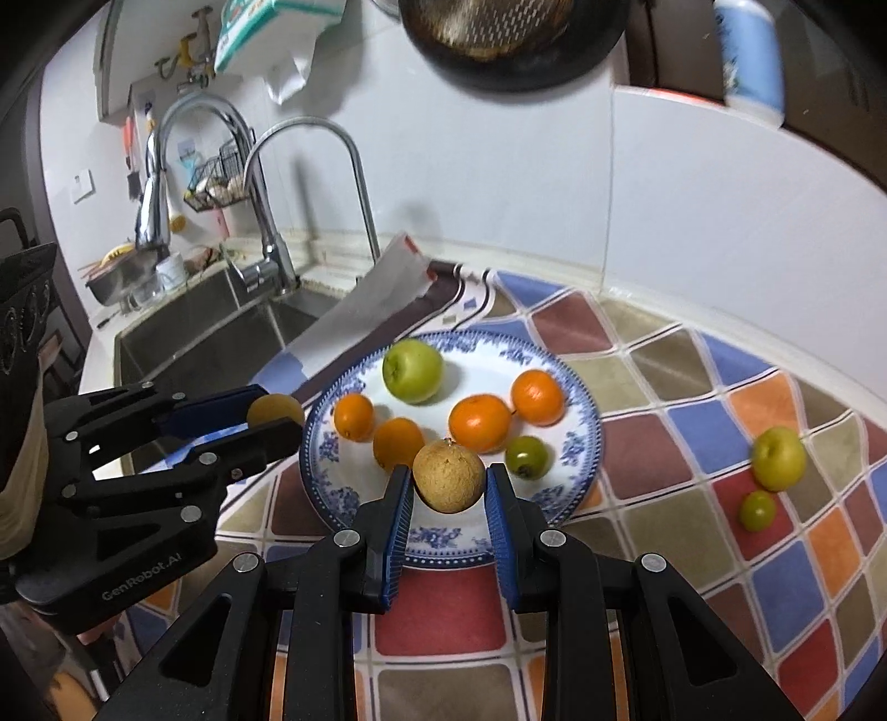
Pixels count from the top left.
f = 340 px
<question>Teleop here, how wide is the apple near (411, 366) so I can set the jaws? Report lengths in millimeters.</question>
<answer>Looks like 48 millimetres.</answer>
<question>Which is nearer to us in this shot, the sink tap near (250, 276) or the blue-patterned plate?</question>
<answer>The blue-patterned plate.</answer>
